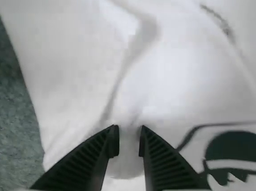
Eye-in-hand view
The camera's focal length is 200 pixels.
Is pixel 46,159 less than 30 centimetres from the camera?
yep

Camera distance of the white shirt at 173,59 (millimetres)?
112 millimetres

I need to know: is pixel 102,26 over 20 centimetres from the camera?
nope

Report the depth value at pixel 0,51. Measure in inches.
4.4 inches

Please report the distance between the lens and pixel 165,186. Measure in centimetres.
8.2 centimetres

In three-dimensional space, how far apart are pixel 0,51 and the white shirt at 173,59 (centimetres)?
9.4 centimetres

